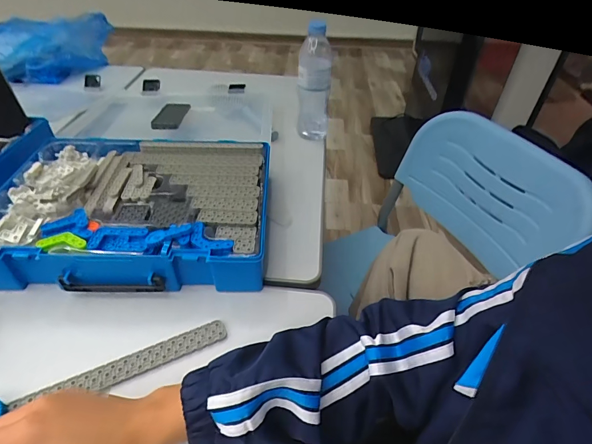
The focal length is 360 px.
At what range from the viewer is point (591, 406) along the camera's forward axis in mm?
183

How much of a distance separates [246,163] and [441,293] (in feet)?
1.152

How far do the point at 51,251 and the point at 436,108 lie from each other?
4.767ft

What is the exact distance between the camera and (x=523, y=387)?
0.214 metres

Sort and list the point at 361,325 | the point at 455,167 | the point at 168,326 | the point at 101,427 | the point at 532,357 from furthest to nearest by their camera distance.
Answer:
the point at 455,167, the point at 168,326, the point at 361,325, the point at 101,427, the point at 532,357

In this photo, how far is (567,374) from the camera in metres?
0.196

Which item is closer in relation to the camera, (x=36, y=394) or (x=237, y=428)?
(x=237, y=428)

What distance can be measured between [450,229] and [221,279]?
579 mm

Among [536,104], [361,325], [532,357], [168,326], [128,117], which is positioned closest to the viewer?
[532,357]

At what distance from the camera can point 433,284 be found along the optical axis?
542 millimetres

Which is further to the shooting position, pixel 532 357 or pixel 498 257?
pixel 498 257

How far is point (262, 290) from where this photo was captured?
463 millimetres

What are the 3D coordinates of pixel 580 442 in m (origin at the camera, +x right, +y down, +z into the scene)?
(0.144, 0.112, 0.185)

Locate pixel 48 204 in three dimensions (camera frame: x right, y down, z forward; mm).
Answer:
(-325, -23, 479)

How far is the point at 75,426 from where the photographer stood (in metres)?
0.270

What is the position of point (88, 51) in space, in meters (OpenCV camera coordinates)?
(-0.570, -0.469, 1.000)

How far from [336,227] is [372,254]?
21.90 inches

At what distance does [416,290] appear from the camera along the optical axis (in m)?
0.540

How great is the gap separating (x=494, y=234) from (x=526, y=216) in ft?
0.286

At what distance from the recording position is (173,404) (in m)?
0.302

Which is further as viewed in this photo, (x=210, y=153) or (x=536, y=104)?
(x=536, y=104)

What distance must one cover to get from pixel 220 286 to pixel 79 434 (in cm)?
21.3

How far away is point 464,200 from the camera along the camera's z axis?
764mm
